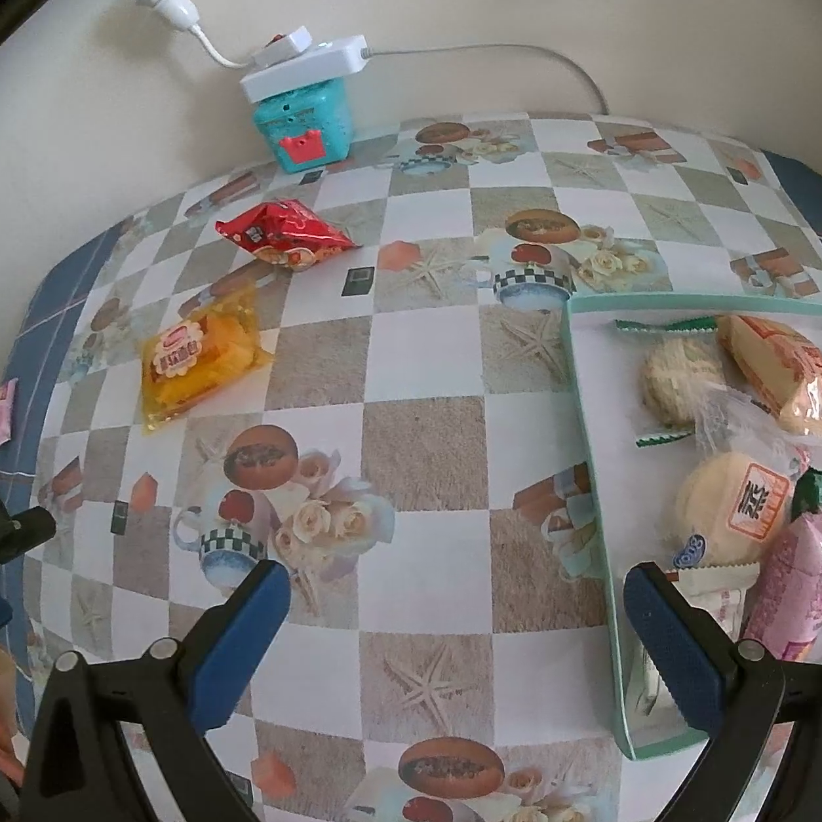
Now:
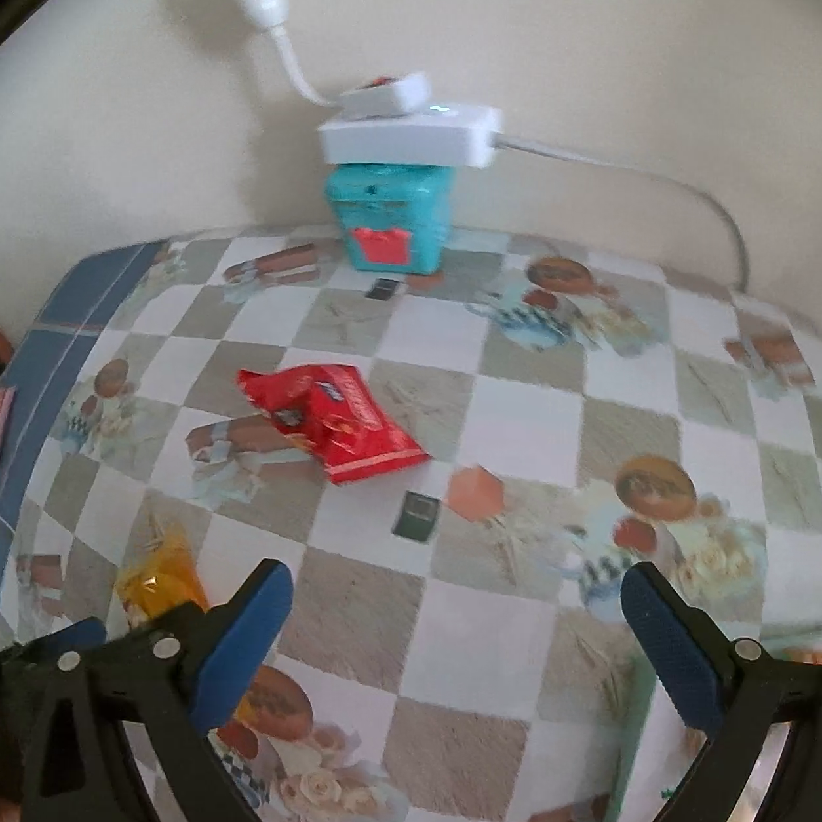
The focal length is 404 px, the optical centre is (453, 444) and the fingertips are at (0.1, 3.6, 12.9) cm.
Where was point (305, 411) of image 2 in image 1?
[264, 225]
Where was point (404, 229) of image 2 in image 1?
[316, 128]
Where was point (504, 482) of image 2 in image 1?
[419, 244]
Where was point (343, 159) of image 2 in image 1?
[262, 96]
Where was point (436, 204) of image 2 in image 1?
[336, 106]
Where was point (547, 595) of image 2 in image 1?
[465, 301]
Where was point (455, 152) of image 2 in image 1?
[339, 67]
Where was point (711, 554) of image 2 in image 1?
[605, 259]
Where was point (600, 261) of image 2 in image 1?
[473, 118]
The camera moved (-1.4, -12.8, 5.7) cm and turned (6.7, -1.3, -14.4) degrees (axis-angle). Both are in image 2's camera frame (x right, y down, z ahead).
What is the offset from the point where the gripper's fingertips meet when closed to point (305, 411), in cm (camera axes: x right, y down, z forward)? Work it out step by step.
Same point in image 1: (264, 225)
Lens distortion: too large to triangulate
Depth by eye ≈ 17.6 cm
Right of the camera ≈ -6.8 cm
Down from the camera ≈ -1.5 cm
From the fingertips = (right, down, depth) - fingertips = (-6.8, -1.5, 17.6) - (0.1, 3.6, 12.9) = (-6.9, -5.1, 4.7) cm
Between the fingers? no
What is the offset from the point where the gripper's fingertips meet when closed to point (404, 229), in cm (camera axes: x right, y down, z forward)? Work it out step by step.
Same point in image 1: (316, 128)
Lens distortion: too large to triangulate
Depth by eye ≈ 24.0 cm
Right of the camera ≈ -3.3 cm
Down from the camera ≈ -14.4 cm
From the fingertips = (right, down, depth) - fingertips = (-3.3, -14.4, 24.0) - (0.1, 3.6, 12.9) = (-3.4, -18.0, 11.1) cm
Between the fingers? no
